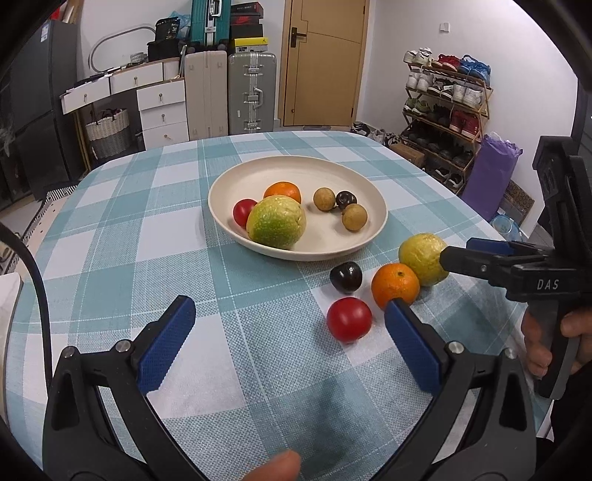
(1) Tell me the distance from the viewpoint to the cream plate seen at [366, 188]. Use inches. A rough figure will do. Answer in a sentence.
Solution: The cream plate seen at [366, 188] has a depth from the camera of 13 in.
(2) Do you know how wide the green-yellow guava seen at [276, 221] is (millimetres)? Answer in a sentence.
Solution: The physical width of the green-yellow guava seen at [276, 221] comes out to 57 mm.
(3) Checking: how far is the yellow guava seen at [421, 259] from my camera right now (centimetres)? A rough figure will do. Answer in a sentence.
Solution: From where the picture was taken, the yellow guava seen at [421, 259] is about 19 cm away.
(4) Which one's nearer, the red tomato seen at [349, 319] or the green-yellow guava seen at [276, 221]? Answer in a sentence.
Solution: Of the red tomato seen at [349, 319] and the green-yellow guava seen at [276, 221], the shallower in depth is the red tomato.
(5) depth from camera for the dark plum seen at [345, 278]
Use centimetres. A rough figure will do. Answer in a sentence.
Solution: Measured from the camera, the dark plum seen at [345, 278] is 20 cm away.
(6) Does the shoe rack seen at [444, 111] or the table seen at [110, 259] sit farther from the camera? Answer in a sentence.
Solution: Ranking the shoe rack seen at [444, 111] and the table seen at [110, 259] by depth, the farther comes out as the shoe rack.
